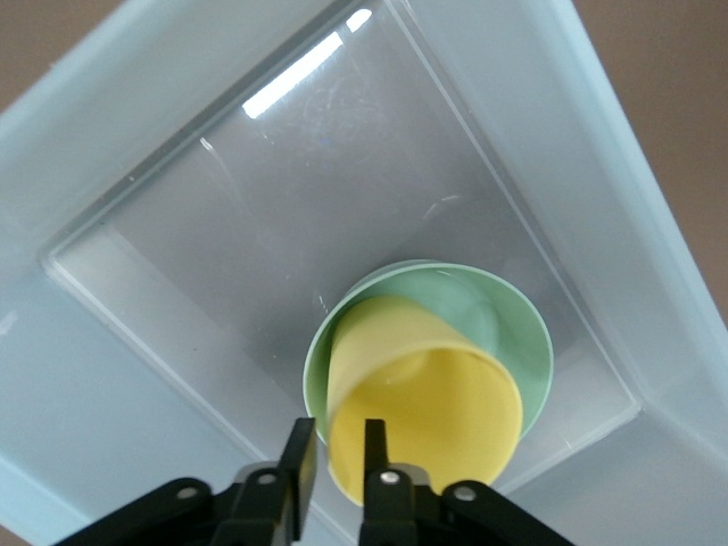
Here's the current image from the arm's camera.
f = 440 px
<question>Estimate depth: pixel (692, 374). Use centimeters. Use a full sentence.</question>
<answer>Seen from the camera, pixel (692, 374) lies at a depth of 19.5 cm.</answer>
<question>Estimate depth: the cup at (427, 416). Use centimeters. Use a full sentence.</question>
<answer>Seen from the camera, the cup at (427, 416) lies at a depth of 21.6 cm.</answer>
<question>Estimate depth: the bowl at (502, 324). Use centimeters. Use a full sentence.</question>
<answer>Seen from the camera, the bowl at (502, 324) lies at a depth of 24.0 cm.</answer>
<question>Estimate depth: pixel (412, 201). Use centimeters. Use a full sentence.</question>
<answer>Seen from the camera, pixel (412, 201) lies at a depth of 22.6 cm.</answer>
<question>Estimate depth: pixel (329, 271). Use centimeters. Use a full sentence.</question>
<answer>Seen from the camera, pixel (329, 271) lies at a depth of 23.5 cm.</answer>
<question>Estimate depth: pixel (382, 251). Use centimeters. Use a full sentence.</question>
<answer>Seen from the camera, pixel (382, 251) lies at a depth of 23.4 cm.</answer>
